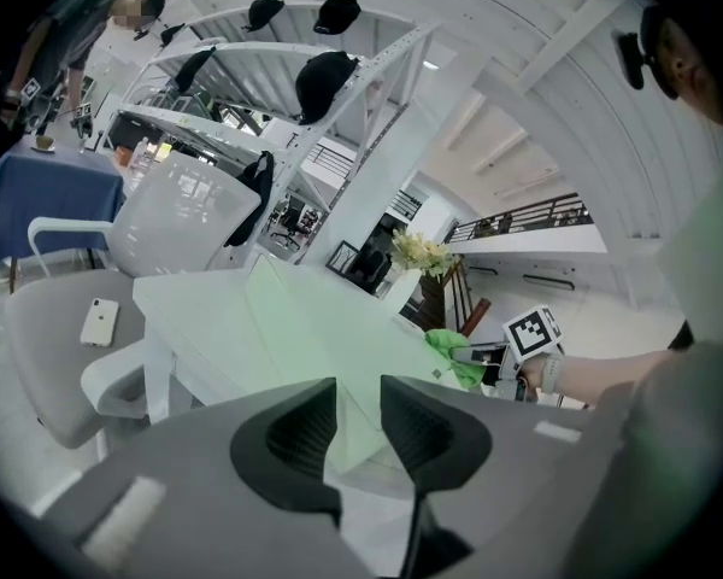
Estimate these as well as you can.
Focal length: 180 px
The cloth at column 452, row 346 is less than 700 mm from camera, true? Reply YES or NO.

YES.

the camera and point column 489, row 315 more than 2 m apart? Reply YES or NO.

YES.

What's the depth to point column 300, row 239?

367.0 cm, roughly.

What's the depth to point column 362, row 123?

Somewhere near 68.1 cm.

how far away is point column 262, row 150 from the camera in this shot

Its depth is about 38.7 cm.

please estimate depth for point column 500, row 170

The camera is 388.0 cm from point column 500, row 170.

